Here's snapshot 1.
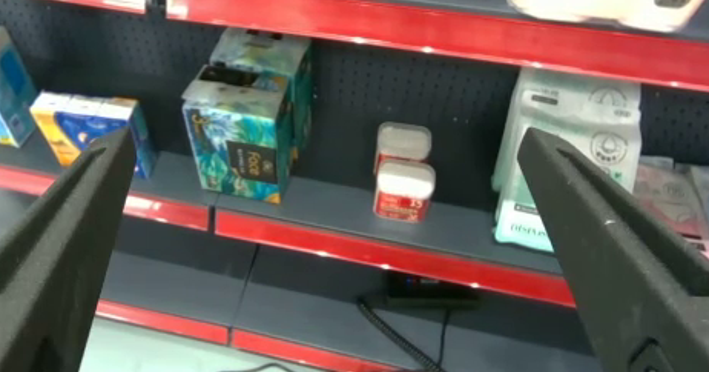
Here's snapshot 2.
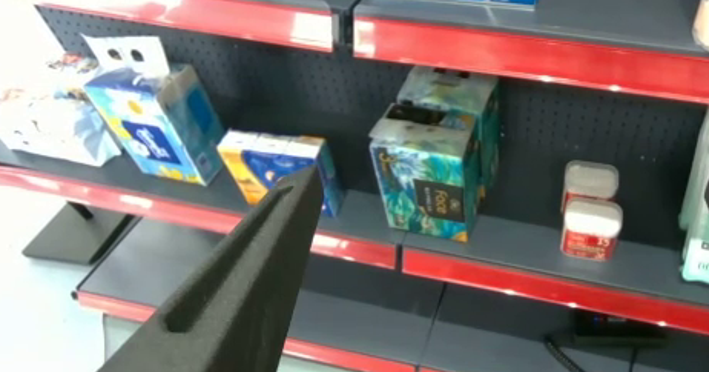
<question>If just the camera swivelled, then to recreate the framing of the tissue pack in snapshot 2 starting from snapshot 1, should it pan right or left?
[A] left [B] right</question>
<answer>A</answer>
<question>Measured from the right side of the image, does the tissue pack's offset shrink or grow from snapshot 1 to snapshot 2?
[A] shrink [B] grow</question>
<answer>A</answer>
